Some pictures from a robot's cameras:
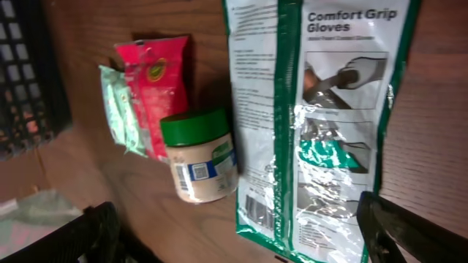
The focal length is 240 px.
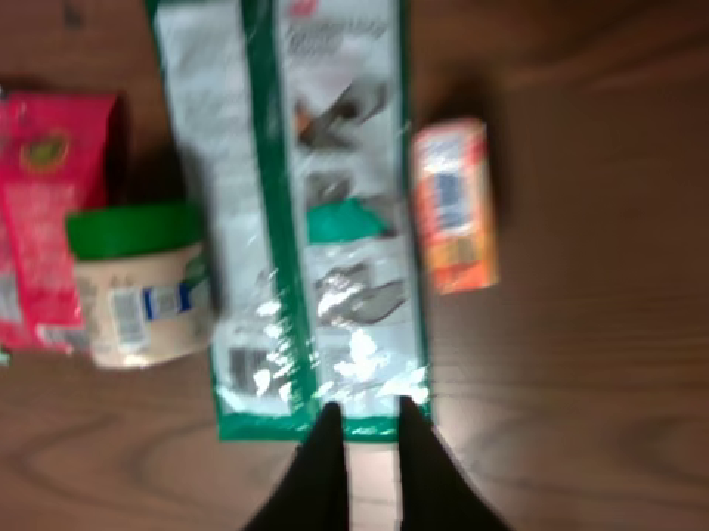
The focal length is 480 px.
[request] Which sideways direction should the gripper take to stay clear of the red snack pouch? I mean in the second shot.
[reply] right
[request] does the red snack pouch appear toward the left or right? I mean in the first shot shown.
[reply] left
